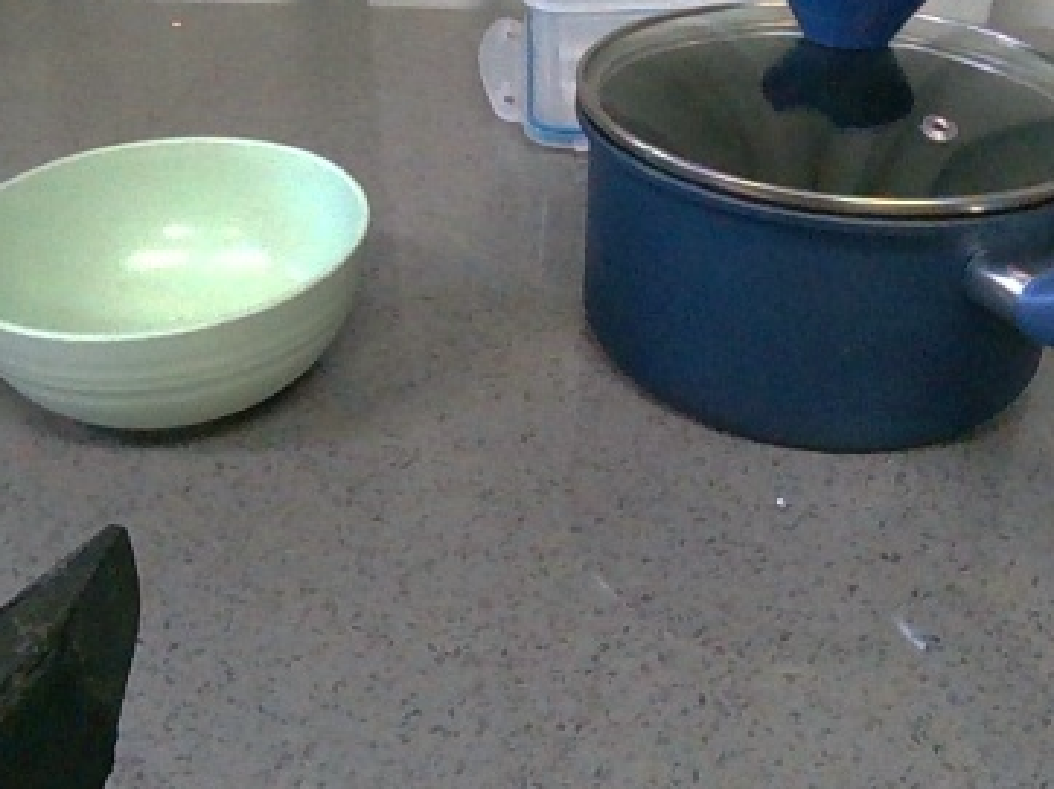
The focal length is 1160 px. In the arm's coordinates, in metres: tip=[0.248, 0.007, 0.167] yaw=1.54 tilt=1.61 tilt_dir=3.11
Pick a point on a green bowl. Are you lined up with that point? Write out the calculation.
Green bowl: at (155, 283)
Where the gripper would land if lowered straight down: below the image
Error right in the image: about -0.136 m
Error up in the image: about 0.294 m
Image right, in the arm's axes = (cos(yaw), sin(yaw)) = (cos(1.54), sin(1.54)) = (0.031, 1.000)
Image up, in the arm's axes = (-sin(yaw), cos(yaw)) = (-1.000, 0.031)
Move = error right * image right + error up * image up = -0.136 * (0.031, 1.000) + 0.294 * (-1.000, 0.031) = (-0.298, -0.127) m
New position = tip + move = (0.248, 0.007) + (-0.298, -0.127) = (-0.050, -0.120) m
Distance to move = sqrt((-0.298)^2 + (-0.127)^2) = 0.324 m
Lined up (within 0.02 m)? 0.324 >= 0.02, so no
